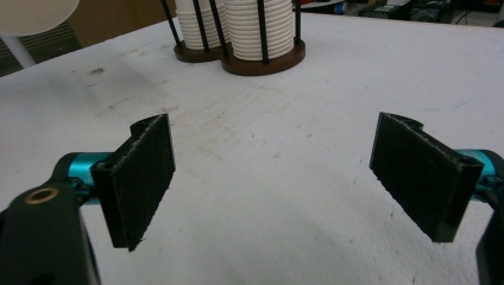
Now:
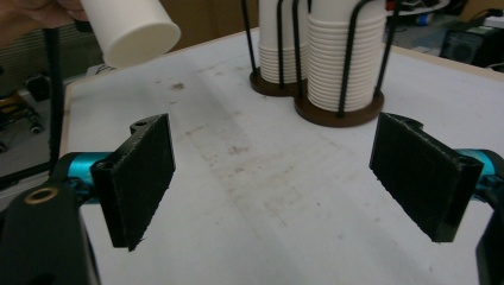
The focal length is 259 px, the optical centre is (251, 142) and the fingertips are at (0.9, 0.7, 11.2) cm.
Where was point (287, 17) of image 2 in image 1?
out of view
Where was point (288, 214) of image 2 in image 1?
[223, 150]
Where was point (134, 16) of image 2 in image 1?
out of view
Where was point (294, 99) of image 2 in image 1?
[221, 60]
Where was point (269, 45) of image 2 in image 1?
[185, 9]
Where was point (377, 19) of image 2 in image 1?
out of view
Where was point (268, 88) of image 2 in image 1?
[193, 54]
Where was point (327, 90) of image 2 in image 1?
[248, 43]
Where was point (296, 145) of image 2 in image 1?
[226, 95]
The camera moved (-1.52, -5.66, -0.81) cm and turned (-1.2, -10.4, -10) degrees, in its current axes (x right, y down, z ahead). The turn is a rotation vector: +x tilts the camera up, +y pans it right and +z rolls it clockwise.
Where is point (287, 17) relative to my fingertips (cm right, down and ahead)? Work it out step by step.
Match in image 1: out of view, so can't triangulate
Estimated depth ≈ 30.9 cm
Right of the camera = (x − centre x) × depth / focal length = (287 − 251) × 30.9 / 259 = 4.3 cm
Down from the camera = (y − centre y) × depth / focal length = (17 − 142) × 30.9 / 259 = -14.9 cm
Offset = (right, down, depth) − fingertips = (4.3, -14.9, 30.9) − (0.9, 0.7, 11.2) = (3.4, -15.6, 19.7) cm
Between the fingers? no
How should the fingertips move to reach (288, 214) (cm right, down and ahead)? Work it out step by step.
Match in image 1: (223, 150)
Lens distortion: small
Corrected for the turn = (223, 150) rotated by (1.2, 10.4, 10) degrees = (269, 144)
Disparity in y = 144 − 214 = -70 px
Pixels from centre = 144 − 142 = 2 px
Depth = (focal length × move down − pixels from centre × move ahead) / disparity = (259 × (-5.66) − 2 × (-0.81)) / (-70) = (-1465.94 − (-1.62)) / (-70) = -1464.32 / (-70) = 20.9 cm
Right of the camera = (x − centre x) × depth / focal length = (288 − 251) × 20.9 / 259 = 3.0 cm
Down from the camera = (y − centre y) × depth / focal length = (214 − 142) × 20.9 / 259 = 5.8 cm
Offset = (right, down, depth) − fingertips = (3.0, 5.8, 20.9) − (0.9, 0.7, 11.2) = (2.1, 5.1, 9.7) cm
Between the fingers? no
